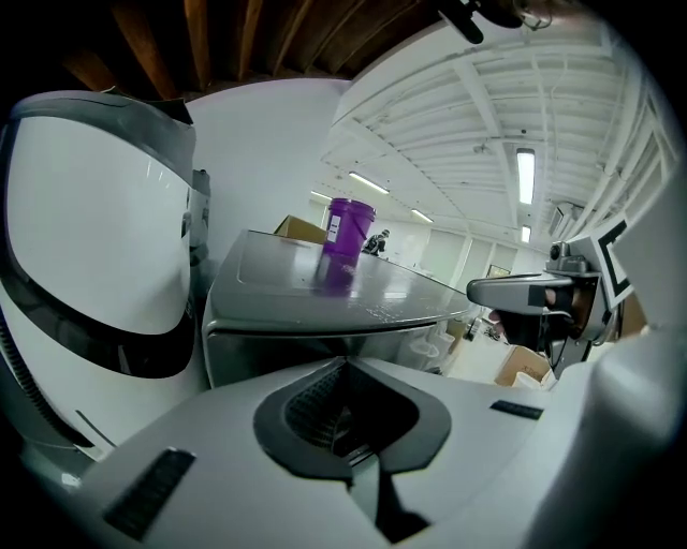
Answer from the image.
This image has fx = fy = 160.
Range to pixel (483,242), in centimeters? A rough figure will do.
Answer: 432
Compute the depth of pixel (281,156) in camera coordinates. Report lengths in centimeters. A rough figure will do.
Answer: 115
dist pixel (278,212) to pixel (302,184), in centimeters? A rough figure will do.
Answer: 34
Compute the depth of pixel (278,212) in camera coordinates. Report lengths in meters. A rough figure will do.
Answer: 1.34
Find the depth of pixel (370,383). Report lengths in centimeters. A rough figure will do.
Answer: 8
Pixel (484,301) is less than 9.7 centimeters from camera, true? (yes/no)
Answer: No
